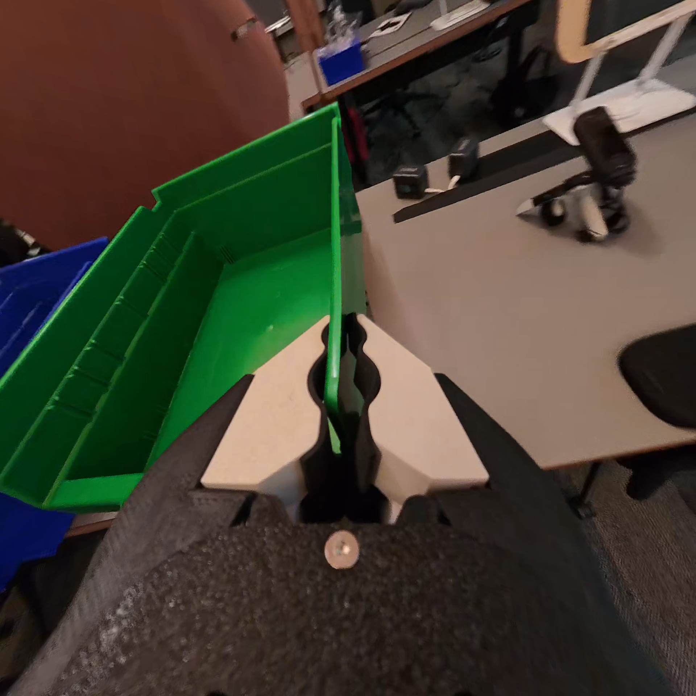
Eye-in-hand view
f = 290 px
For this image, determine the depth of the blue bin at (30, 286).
37.1 cm

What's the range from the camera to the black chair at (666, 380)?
36.4 cm

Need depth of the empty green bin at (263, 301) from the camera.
29.5 cm

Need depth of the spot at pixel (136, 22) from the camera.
29.0 cm

